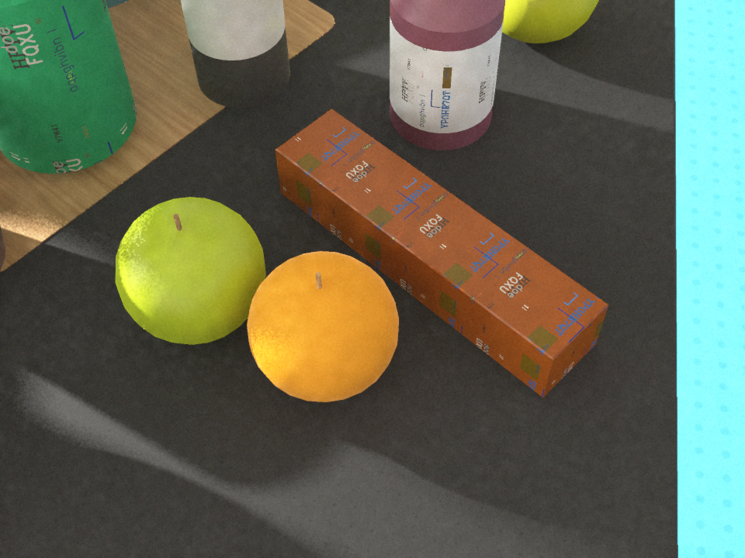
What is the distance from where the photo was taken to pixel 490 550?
0.464m

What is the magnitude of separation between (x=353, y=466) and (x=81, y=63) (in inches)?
10.32

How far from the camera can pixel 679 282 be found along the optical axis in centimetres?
145.0

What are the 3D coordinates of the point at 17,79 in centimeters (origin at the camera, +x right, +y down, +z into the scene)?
(-18.9, -10.6, 53.1)

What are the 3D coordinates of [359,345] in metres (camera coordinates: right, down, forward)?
(-0.006, 0.031, 0.464)

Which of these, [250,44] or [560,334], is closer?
[560,334]

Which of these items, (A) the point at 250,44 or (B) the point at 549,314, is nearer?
(B) the point at 549,314

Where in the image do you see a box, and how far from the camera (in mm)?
(441, 251), 515 mm

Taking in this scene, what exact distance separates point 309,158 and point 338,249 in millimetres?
54

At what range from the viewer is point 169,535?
18.52 inches

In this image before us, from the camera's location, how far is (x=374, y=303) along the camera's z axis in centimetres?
47.2

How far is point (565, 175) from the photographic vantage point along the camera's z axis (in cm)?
59.6

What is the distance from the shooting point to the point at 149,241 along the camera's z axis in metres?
0.485

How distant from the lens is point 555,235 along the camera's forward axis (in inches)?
22.43

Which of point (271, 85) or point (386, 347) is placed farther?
point (271, 85)

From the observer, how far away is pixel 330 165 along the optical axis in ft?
1.806

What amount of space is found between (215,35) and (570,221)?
23.4cm

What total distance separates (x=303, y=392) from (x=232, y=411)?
2.04 inches
